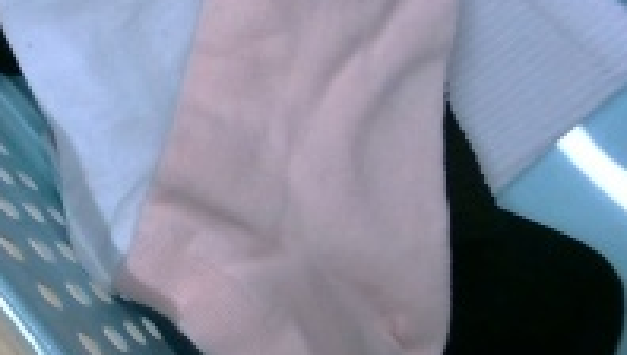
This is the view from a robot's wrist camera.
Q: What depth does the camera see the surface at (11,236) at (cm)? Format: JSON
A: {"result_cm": 16.1}
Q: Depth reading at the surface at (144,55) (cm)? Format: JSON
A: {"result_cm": 20.2}
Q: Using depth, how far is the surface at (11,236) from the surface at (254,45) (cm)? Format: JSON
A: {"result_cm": 8.0}
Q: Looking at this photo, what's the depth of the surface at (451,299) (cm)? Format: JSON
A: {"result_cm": 20.1}
